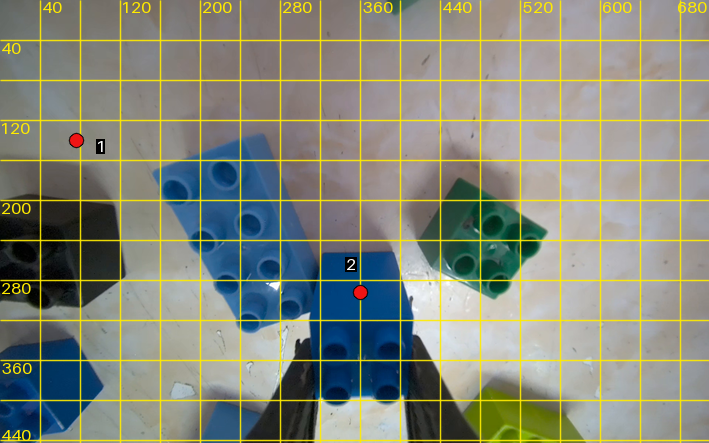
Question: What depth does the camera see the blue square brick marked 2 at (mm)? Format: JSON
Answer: {"estimate_mm": 84}

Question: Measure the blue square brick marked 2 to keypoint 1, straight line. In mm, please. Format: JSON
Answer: {"estimate_mm": 109}

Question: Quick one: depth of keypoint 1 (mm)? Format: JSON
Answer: {"estimate_mm": 84}

